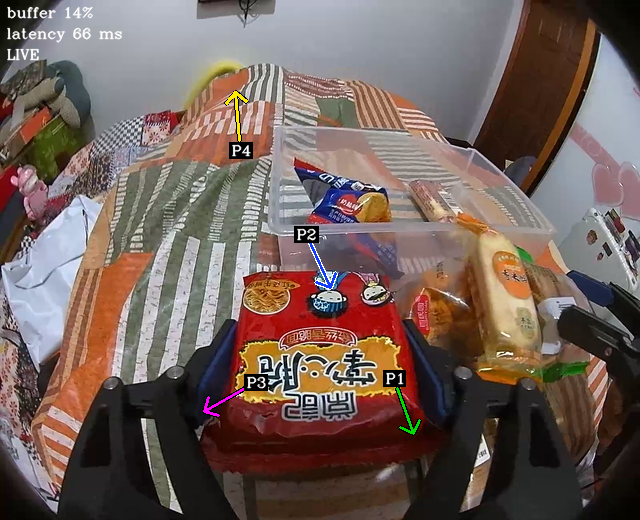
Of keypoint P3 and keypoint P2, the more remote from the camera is keypoint P2.
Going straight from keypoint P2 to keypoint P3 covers 0.082 m.
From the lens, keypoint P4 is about 0.450 m away.
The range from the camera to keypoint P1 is 0.067 m.
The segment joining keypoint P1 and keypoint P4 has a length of 0.632 m.
